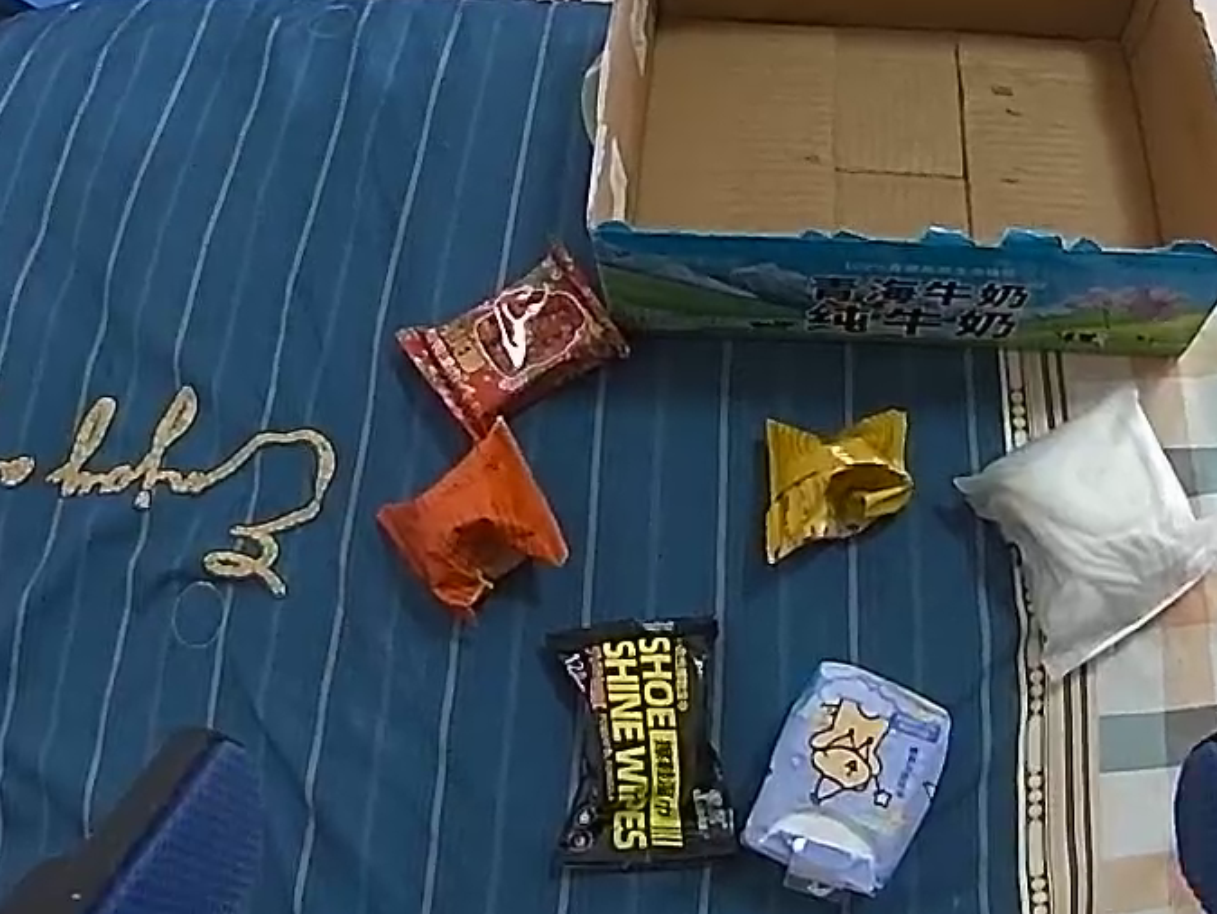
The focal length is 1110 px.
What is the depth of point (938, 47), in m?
0.676
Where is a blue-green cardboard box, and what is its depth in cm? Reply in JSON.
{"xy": [956, 123], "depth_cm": 65.2}
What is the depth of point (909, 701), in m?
0.484
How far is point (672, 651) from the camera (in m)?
0.509
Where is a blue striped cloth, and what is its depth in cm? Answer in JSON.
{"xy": [192, 214], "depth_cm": 61.9}
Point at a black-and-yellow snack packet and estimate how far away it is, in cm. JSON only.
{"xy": [654, 808], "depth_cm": 48.9}
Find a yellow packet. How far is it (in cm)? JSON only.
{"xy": [845, 481], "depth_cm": 53.9}
